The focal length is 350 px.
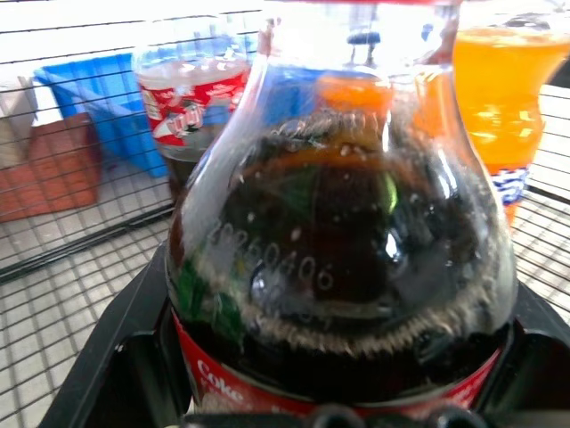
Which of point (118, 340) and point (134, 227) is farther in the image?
point (134, 227)

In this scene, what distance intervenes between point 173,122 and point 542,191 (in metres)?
0.296

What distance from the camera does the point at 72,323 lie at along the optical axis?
20.4cm

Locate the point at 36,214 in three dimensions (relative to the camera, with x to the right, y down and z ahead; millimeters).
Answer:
(-202, -1, 283)

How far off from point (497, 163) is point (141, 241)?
0.234 meters

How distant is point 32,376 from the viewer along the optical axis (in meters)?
0.179

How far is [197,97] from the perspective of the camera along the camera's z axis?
0.179 meters

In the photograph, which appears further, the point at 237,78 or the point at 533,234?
the point at 533,234

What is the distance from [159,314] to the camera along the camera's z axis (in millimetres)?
64

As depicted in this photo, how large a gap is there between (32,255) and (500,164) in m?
0.296

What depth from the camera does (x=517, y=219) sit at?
267mm

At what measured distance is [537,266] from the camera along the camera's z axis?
22.8cm

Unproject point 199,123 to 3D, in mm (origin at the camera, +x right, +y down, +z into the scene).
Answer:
(-45, -48, 185)

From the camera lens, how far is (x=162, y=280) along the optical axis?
7.1cm

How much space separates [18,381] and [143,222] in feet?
0.435

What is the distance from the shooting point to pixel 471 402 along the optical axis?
0.062 meters

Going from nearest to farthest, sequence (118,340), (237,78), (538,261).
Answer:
(118,340)
(237,78)
(538,261)

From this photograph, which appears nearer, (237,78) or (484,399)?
(484,399)

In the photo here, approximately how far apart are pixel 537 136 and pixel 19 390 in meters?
0.282

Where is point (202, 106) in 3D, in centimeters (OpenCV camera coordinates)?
(-4.2, -5.6, 18.1)

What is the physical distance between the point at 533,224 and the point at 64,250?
34.7 cm

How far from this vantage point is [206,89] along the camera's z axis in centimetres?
17.8

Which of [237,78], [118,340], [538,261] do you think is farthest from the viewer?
[538,261]
